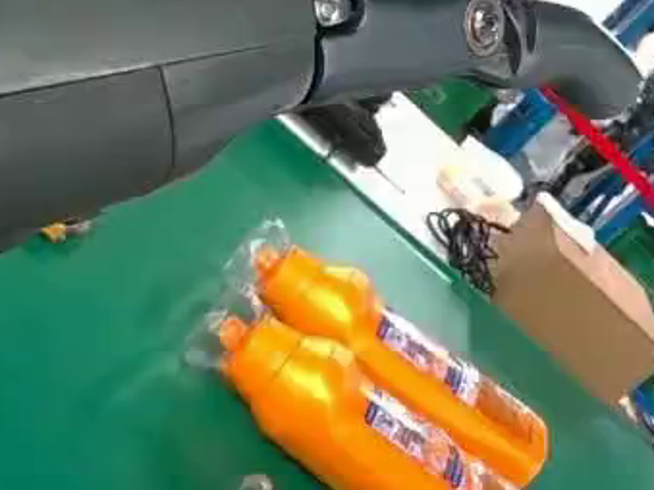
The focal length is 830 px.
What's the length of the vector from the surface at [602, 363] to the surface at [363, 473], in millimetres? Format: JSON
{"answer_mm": 561}

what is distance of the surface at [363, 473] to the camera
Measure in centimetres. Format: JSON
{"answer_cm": 46.3}

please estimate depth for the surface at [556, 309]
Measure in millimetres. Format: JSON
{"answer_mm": 926}

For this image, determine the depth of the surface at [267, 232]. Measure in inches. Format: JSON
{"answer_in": 22.7}

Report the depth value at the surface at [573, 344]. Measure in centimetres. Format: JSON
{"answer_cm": 93.2}

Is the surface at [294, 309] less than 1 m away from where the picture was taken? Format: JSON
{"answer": true}

